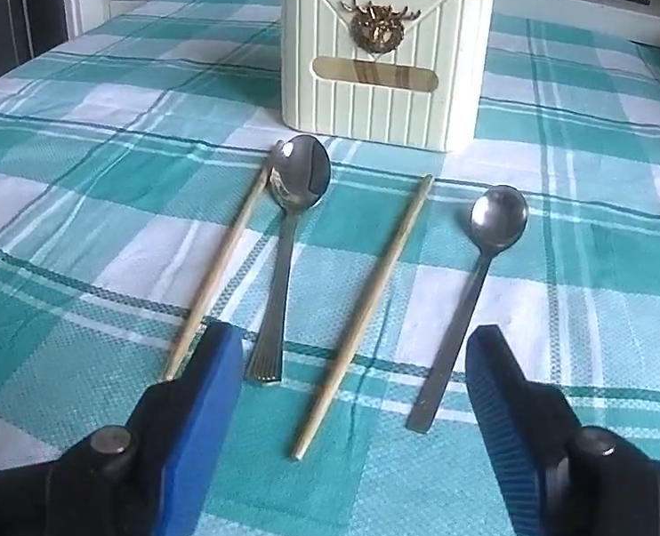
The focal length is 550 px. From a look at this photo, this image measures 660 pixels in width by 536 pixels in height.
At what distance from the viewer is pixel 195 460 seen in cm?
8.8

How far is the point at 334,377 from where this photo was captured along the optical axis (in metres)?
0.245

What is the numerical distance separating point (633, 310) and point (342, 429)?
182 millimetres

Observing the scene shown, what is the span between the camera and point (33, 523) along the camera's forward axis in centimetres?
7.0

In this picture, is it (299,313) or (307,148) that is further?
(307,148)

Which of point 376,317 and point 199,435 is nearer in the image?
point 199,435

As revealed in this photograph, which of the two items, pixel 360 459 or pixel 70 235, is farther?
pixel 70 235

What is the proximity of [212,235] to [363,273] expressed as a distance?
9.6 centimetres

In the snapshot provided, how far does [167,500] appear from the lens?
0.245ft

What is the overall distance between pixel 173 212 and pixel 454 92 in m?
0.221

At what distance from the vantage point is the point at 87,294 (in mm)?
286

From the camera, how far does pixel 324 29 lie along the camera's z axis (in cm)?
37.9

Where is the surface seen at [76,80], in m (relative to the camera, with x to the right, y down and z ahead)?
(-0.284, -0.199, 0.534)

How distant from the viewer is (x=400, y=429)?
230 mm

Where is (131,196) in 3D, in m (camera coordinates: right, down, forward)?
(-0.139, -0.047, 0.363)

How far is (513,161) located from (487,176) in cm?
3.7

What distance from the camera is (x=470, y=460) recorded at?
0.710 feet

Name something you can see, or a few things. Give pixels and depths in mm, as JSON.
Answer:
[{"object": "cream ribbed plastic utensil holder", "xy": [385, 60], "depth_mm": 382}]
